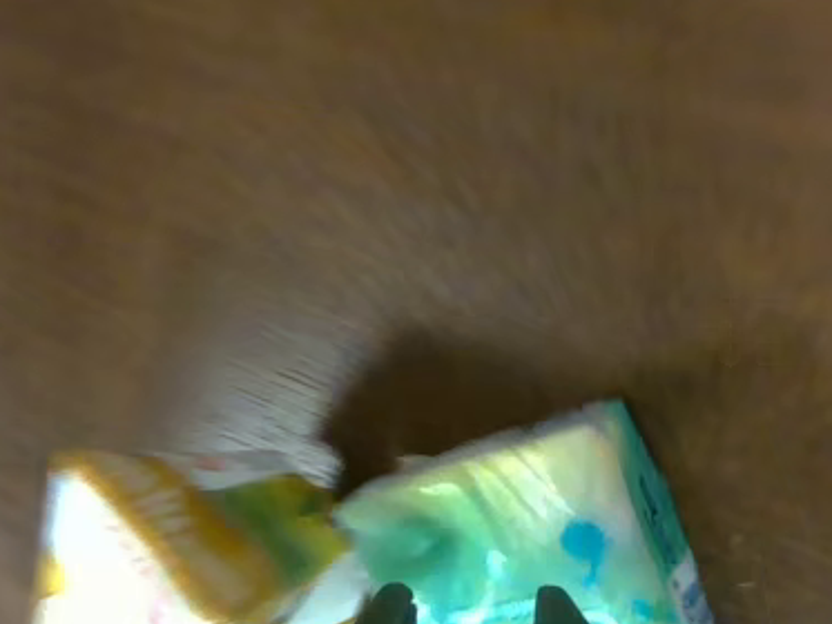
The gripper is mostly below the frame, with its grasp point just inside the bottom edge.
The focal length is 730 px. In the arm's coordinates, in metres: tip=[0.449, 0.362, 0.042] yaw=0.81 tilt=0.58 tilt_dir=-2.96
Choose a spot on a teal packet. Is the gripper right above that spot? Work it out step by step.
Teal packet: pixel (531, 511)
Spot straight below the gripper: (534, 563)
Gap right in the image ≈ 0.000 m
Gap up in the image ≈ 0.009 m
Image right, in the arm's axes = (cos(yaw), sin(yaw)) = (cos(0.81), sin(0.81)) = (0.689, 0.724)
Image up, in the arm's axes = (-sin(yaw), cos(yaw)) = (-0.724, 0.689)
Move = gap right × image right + gap up × image up = 0.000 × (0.689, 0.724) + 0.009 × (-0.724, 0.689) = (-0.007, 0.006) m
New position = tip + move = (0.449, 0.362) + (-0.007, 0.006) = (0.442, 0.368) m
Distance to move = √((-0.007)² + 0.006²) = 0.009 m
Lined up (within 0.02 m)? 0.009 < 0.02, so yes
